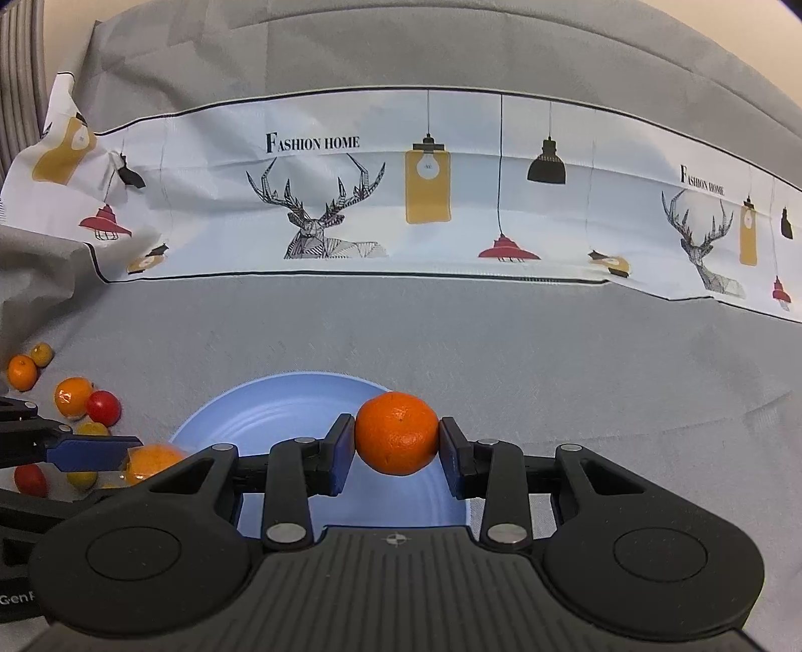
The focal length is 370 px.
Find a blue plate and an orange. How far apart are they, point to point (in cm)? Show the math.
Blue plate: pixel (263, 413), depth ~ 25.4 cm
Orange: pixel (396, 426), depth ~ 13.2 cm
Gap across the image ~ 10.1 cm
Depth gap = 25.4 - 13.2 = 12.2 cm
Distance = sqrt(gap across the image**2 + depth gap**2) = sqrt(10.1**2 + 12.2**2) = 15.8 cm
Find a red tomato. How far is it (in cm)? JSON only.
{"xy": [104, 408], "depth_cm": 22.6}
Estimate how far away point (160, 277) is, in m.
0.394
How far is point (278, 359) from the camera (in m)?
0.306
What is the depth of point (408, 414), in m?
0.136
